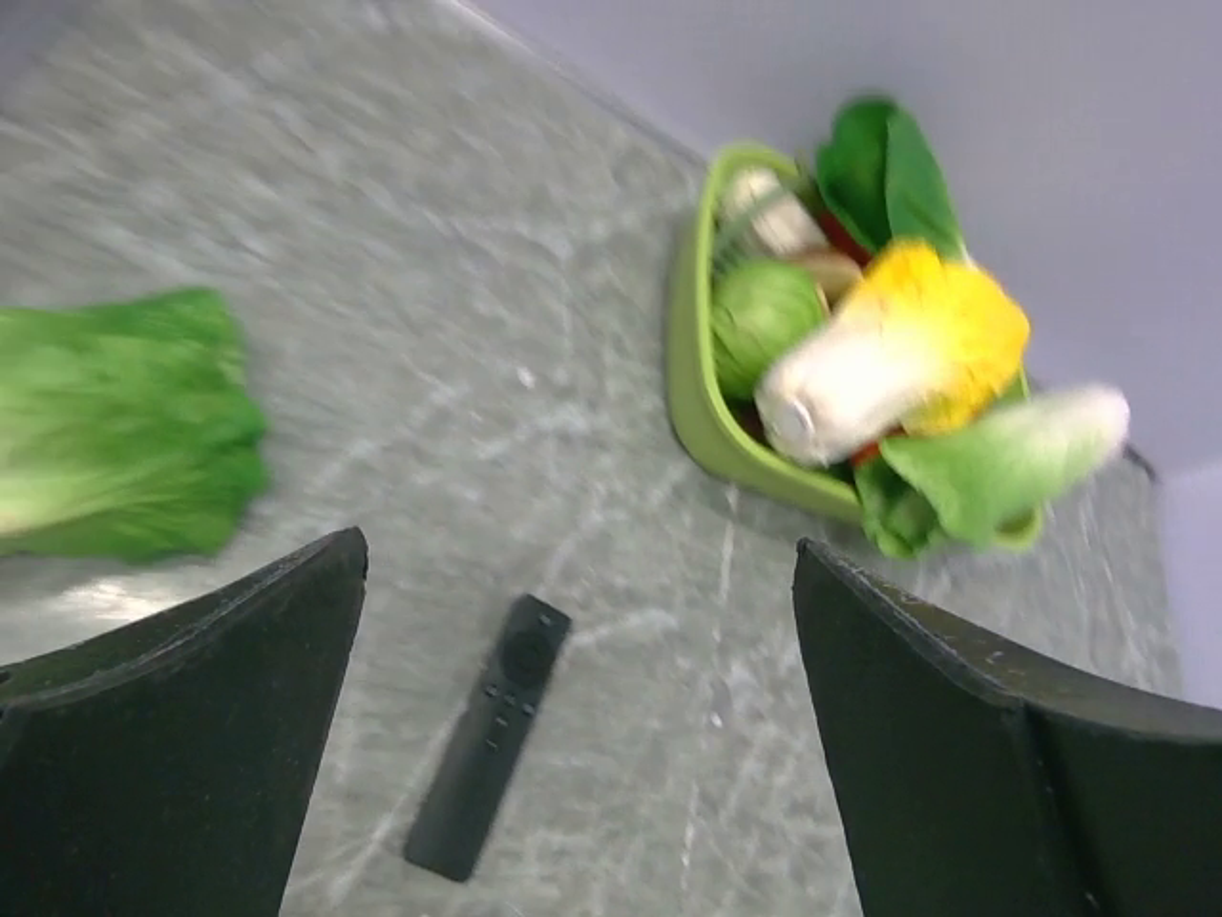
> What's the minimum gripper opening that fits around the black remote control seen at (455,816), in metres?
0.036 metres
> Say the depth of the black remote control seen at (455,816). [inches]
I'd say 14.9 inches.
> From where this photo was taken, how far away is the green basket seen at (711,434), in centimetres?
Approximately 49.9 centimetres.
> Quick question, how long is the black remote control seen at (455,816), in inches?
It's 5.8 inches long.
